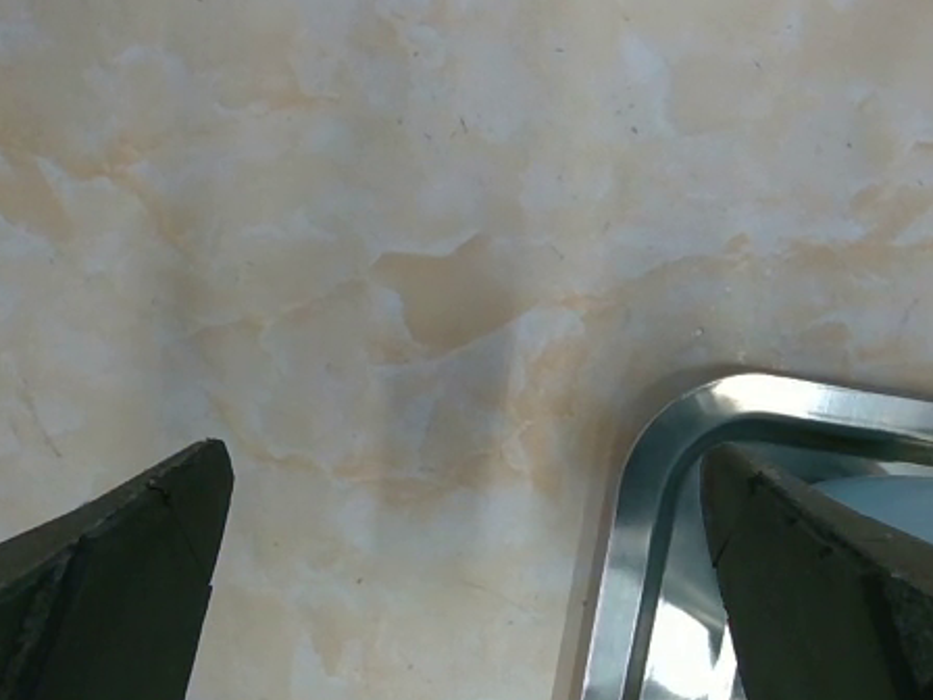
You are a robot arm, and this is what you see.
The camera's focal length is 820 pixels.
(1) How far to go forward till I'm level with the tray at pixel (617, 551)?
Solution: Approx. 2.0 cm.
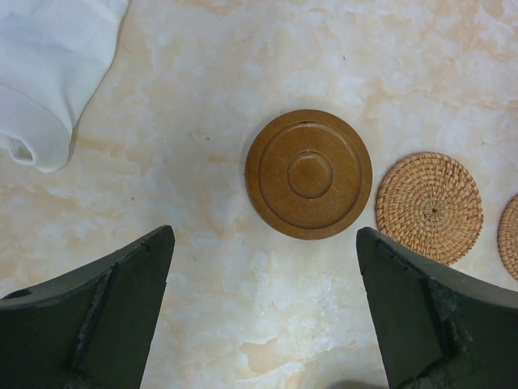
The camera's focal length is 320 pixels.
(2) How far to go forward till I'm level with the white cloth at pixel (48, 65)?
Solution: Approx. 13.4 cm.
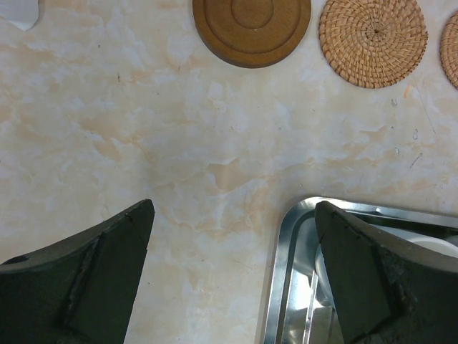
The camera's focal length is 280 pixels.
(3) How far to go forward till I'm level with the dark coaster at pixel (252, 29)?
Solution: Approx. 18.5 cm.
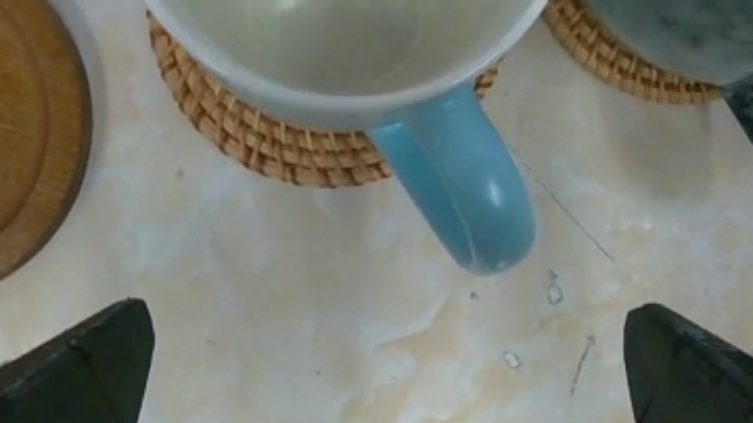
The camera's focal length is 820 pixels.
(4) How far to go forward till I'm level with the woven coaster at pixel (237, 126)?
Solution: Approx. 9.4 cm.
